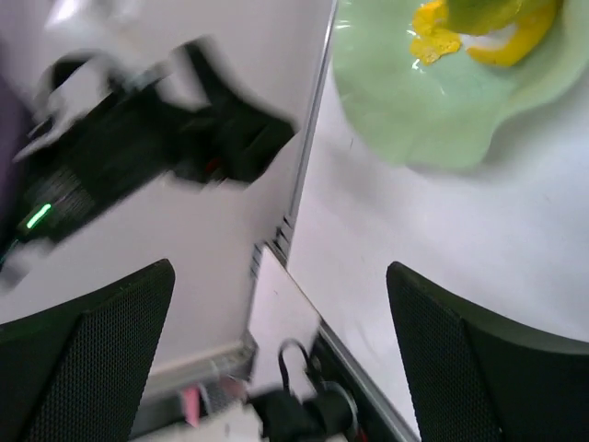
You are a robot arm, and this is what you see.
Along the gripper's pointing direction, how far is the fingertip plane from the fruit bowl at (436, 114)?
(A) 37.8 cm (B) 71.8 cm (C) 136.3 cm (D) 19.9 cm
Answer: D
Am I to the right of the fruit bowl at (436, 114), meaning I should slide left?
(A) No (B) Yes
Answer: A
